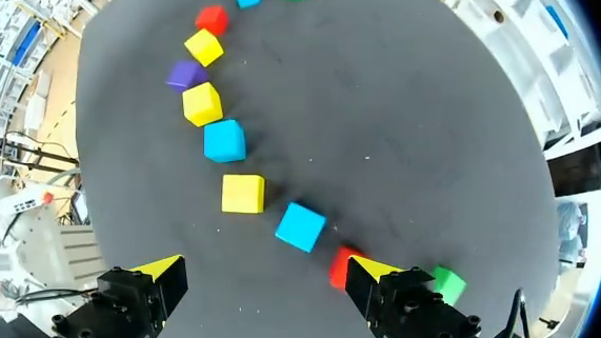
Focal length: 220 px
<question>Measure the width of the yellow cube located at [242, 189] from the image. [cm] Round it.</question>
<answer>I'd estimate 3 cm.</answer>
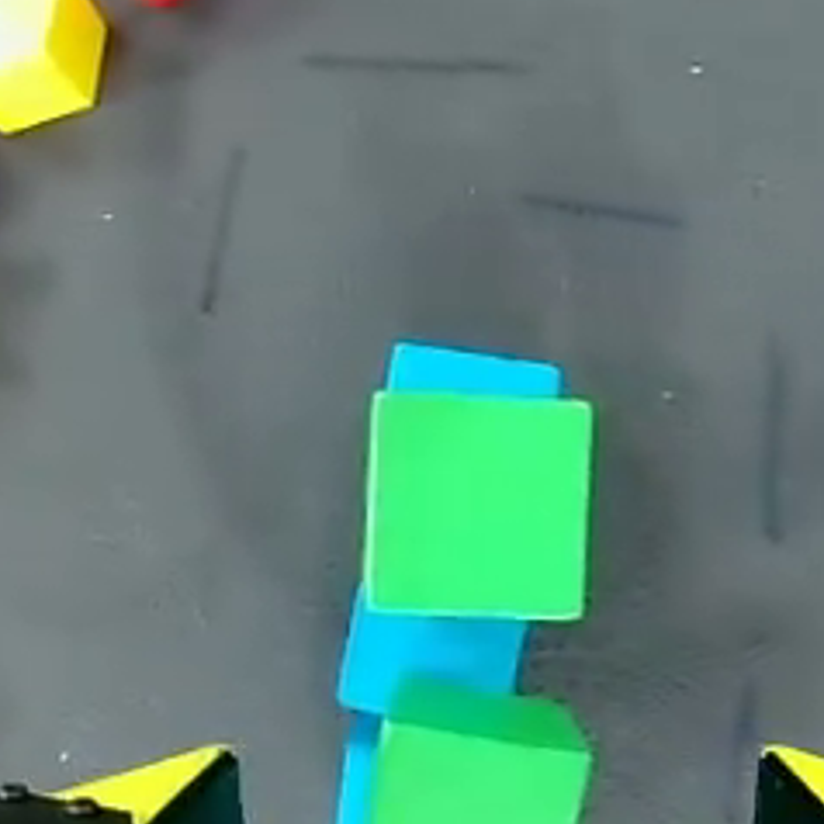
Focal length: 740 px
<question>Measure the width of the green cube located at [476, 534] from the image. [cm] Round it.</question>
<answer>I'd estimate 3 cm.</answer>
